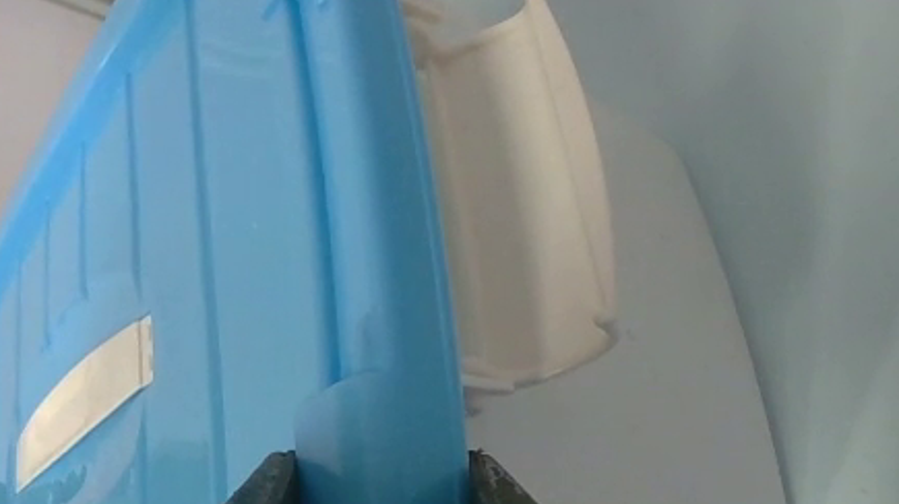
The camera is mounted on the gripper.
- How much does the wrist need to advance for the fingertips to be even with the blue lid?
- 5.9 cm
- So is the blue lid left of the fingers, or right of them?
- left
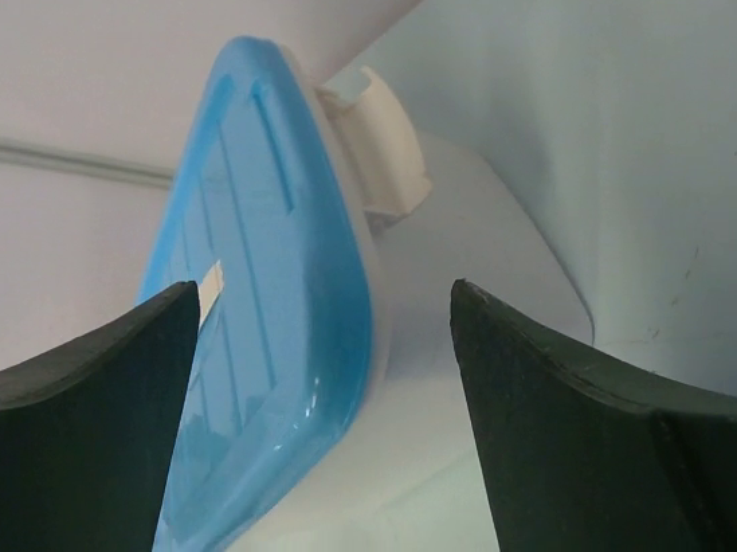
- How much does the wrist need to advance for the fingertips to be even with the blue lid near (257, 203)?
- 9.4 cm
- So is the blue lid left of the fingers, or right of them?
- left
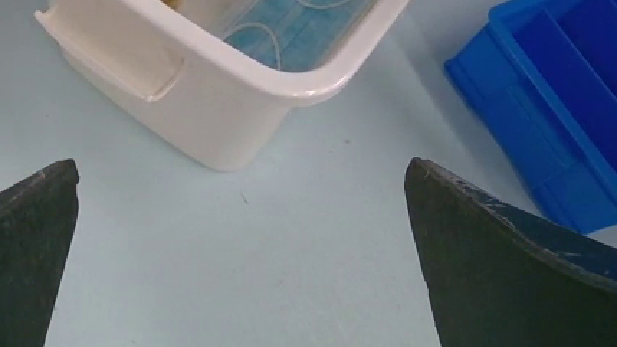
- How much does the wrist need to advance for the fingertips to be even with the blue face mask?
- 32.8 cm
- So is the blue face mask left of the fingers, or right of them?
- right
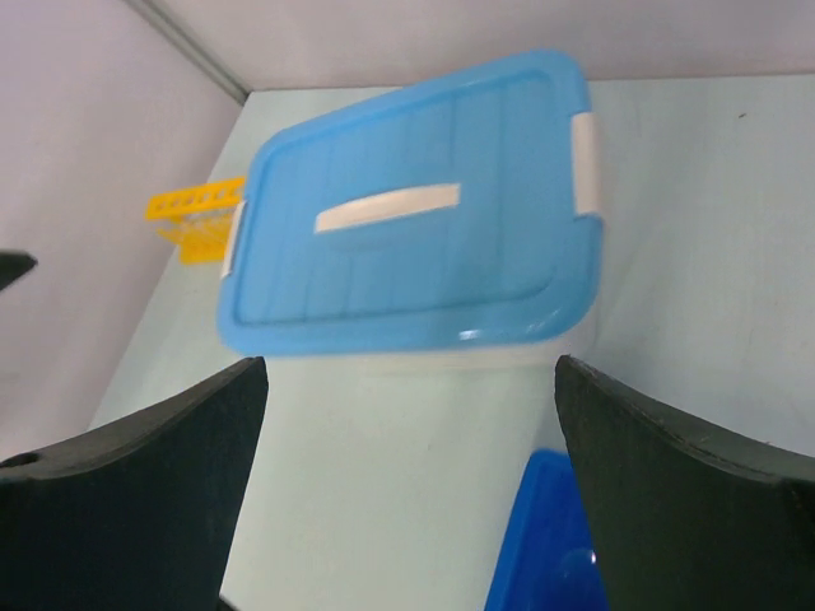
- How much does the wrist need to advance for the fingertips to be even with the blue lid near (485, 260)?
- 16.5 cm
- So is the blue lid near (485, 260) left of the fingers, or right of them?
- right
